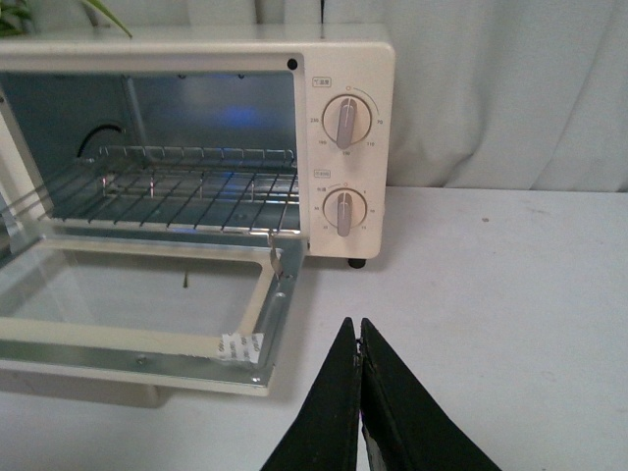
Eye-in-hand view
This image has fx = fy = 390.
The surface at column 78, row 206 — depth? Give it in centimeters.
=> Depth: 39.9 centimeters.
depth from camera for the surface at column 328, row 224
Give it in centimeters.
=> It's 33.5 centimeters away.
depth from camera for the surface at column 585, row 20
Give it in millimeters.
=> It's 407 millimeters away.
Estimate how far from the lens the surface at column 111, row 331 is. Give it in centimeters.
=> Estimated at 26.2 centimeters.
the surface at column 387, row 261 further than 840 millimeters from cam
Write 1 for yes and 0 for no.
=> 0
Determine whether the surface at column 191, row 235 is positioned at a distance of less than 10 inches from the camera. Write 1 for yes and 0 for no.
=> 0
